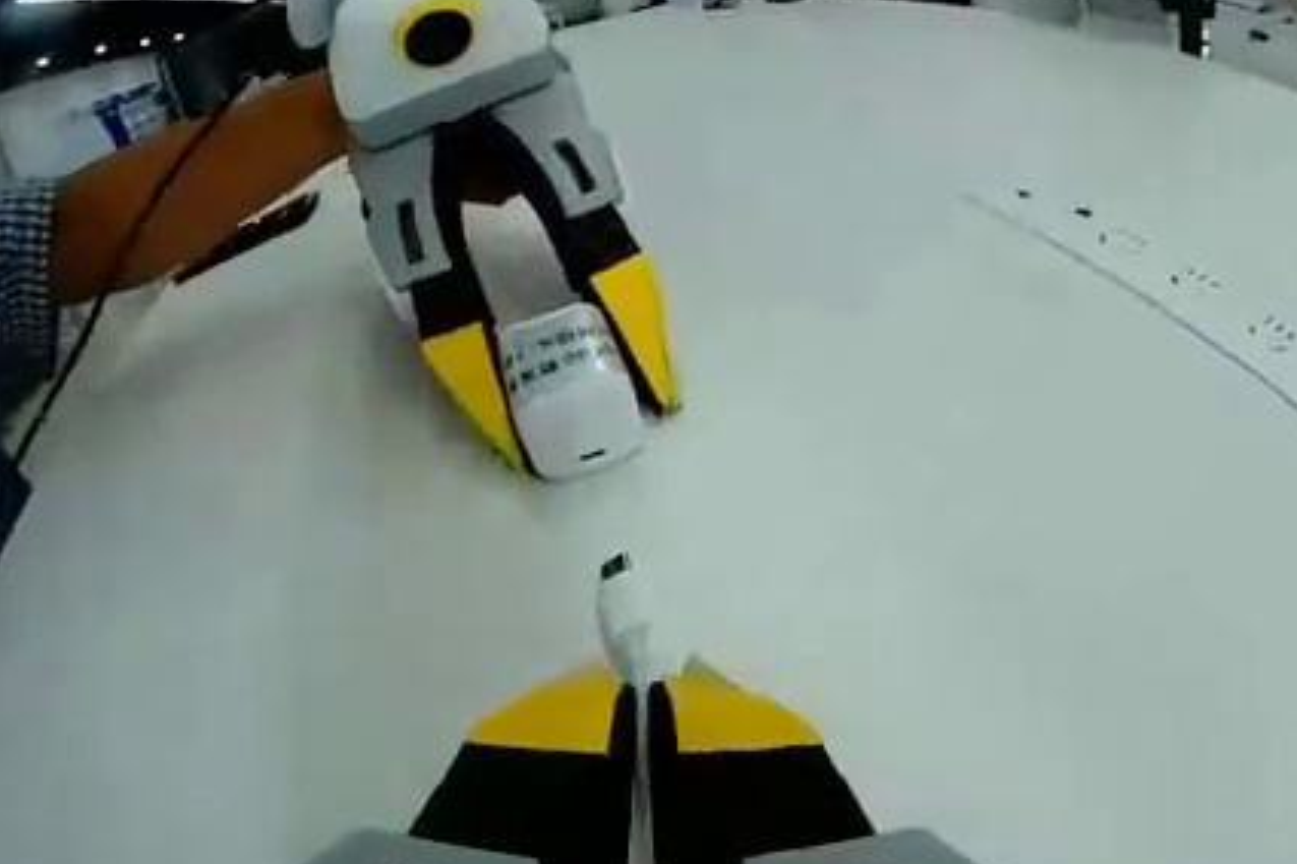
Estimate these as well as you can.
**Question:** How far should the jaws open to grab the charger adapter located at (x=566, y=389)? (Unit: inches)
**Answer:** 1.4 inches.

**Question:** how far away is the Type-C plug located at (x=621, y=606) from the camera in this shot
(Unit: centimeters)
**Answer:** 14.3 centimeters.

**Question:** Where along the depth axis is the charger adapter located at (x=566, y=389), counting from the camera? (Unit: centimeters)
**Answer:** 17.9 centimeters.

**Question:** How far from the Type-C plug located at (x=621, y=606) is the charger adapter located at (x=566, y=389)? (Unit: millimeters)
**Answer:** 63 millimeters.

